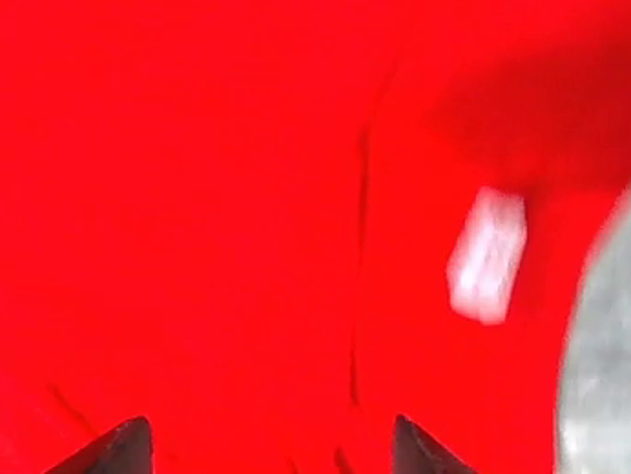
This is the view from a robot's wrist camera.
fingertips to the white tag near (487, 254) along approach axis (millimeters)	65
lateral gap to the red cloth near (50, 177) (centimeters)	7 to the left
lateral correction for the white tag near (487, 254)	right
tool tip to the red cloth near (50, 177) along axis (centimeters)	11
